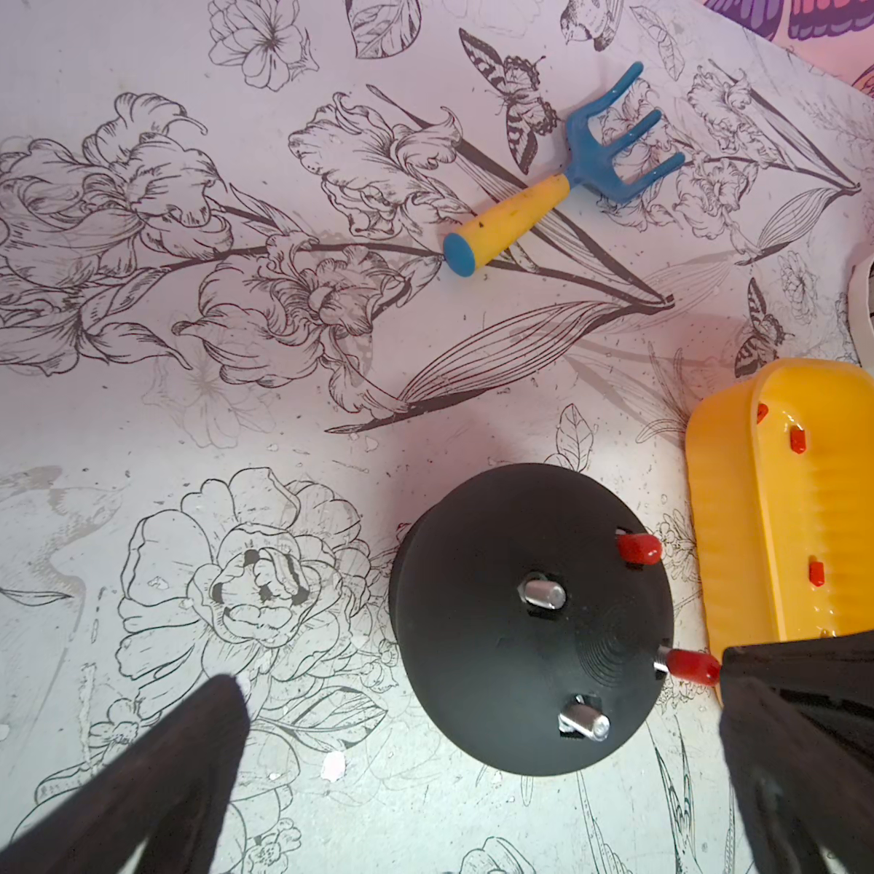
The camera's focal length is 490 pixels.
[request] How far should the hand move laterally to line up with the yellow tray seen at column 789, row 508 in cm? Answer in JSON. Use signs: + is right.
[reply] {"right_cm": 24.6}
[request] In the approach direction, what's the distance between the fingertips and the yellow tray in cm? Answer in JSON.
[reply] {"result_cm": 26.4}
